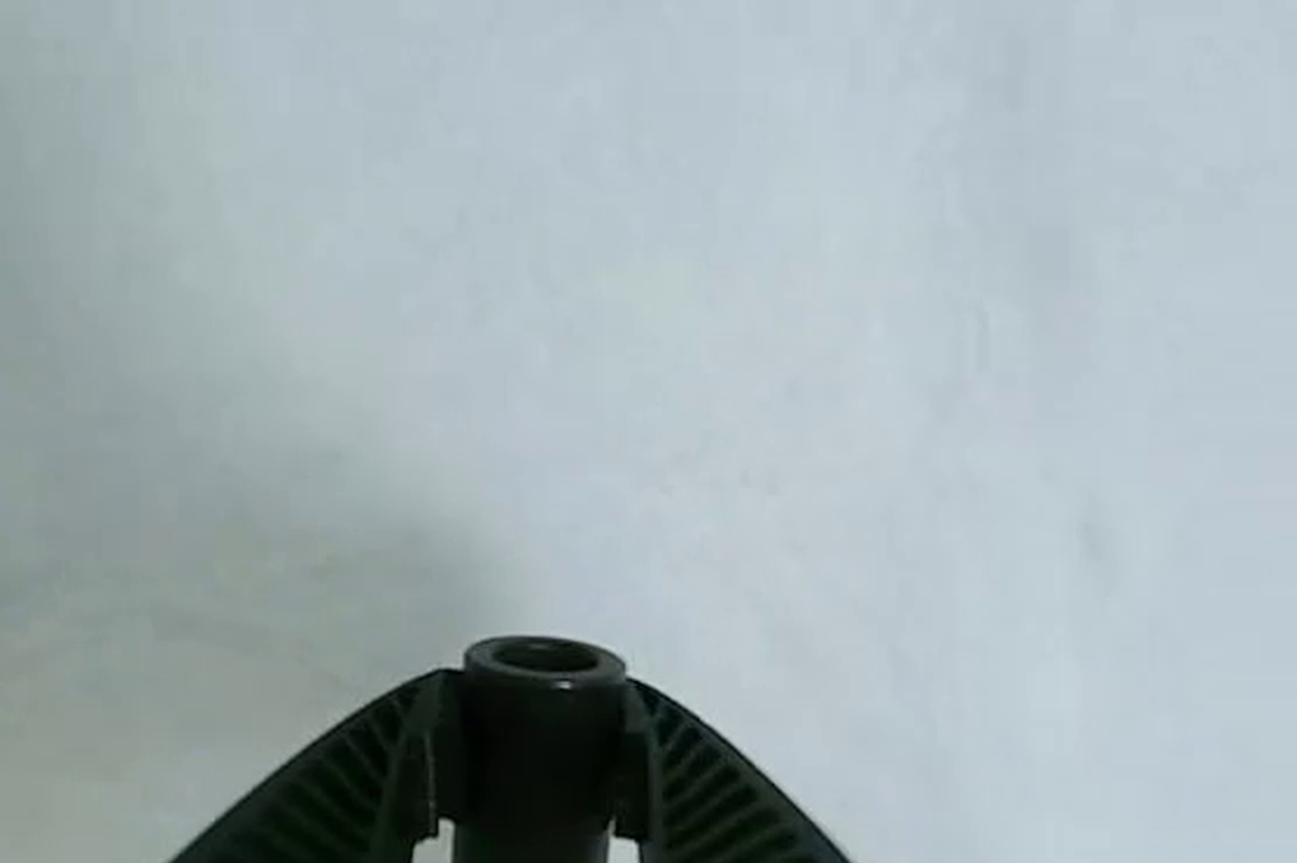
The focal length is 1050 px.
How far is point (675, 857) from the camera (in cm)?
9.7
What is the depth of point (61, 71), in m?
0.153
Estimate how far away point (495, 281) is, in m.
0.153
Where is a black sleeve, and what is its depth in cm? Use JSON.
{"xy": [533, 803], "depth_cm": 12.2}
